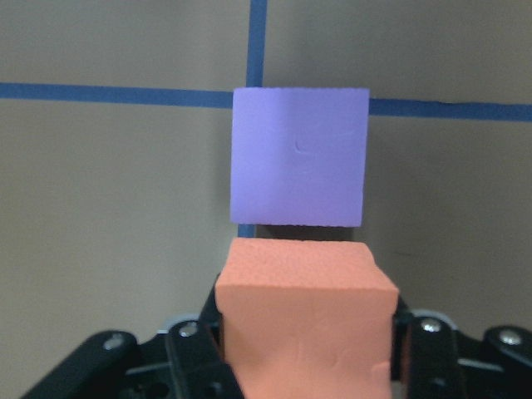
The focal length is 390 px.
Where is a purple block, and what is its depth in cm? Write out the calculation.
Pixel: (298, 154)
Endpoints: (298, 224), (301, 88)
Span in the image = √((301 - 298)² + (224 - 88)²) = 136 px
Real span ≈ 5.9 cm
Depth = focal length · real span / span in the image = 390 · 5.9 / 136 = 16.9 cm
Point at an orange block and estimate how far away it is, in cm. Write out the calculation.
Pixel: (307, 307)
Endpoints: (223, 317), (390, 323)
Span in the image = √((390 - 223)² + (323 - 317)²) = 167 px
Real span ≈ 5.3 cm
Depth = focal length · real span / span in the image = 390 · 5.3 / 167 = 12.4 cm
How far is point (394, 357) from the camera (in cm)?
12.0
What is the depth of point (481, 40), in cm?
21.7
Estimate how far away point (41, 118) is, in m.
0.240
